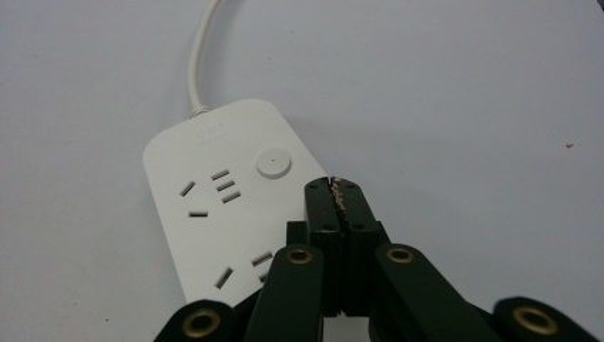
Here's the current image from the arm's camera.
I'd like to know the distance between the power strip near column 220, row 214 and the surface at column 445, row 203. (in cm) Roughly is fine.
The distance is about 11 cm.

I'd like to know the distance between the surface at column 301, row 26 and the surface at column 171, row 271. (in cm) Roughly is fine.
The distance is about 20 cm.

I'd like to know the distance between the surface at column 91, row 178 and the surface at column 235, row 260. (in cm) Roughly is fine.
The distance is about 13 cm.

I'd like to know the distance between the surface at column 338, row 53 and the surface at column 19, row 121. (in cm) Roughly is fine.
The distance is about 21 cm.

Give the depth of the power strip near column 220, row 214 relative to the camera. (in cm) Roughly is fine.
It's about 12 cm away.

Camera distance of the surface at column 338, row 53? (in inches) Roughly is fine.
9 in, roughly.

